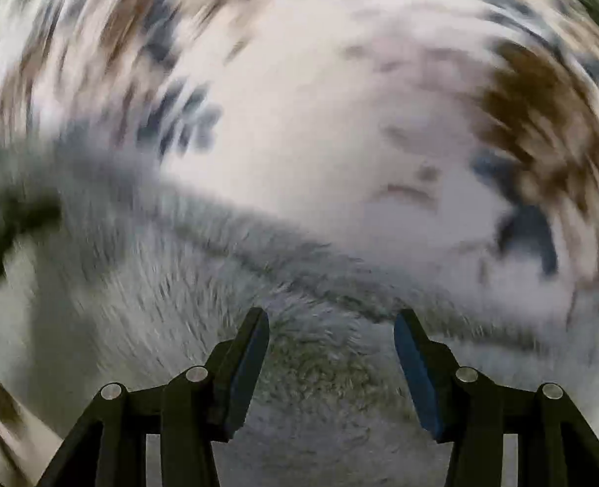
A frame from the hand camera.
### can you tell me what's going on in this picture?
two dark gripper fingers are held over a fuzzy grey fabric, with a pale floral-print fabric next to it.

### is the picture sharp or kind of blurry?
it's pretty blurry, especially toward the top and the left side.

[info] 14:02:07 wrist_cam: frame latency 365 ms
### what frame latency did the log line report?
the log line reported a frame latency of 365 ms.

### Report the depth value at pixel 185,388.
2.9 inches

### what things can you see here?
fuzzy grey fabric, floral-print fabric, black gripper fingers

